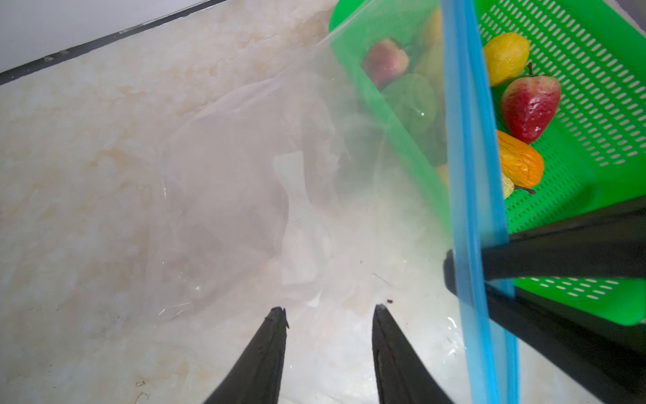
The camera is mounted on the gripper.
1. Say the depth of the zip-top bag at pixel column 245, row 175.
30.5 cm.
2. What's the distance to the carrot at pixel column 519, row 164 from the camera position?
25.5 cm.
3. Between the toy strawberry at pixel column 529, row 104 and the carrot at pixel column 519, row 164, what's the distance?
7.2 cm.
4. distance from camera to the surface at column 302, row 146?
31.3 cm.
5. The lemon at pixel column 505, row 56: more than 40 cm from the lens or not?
No.
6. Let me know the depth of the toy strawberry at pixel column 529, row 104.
26.7 cm.
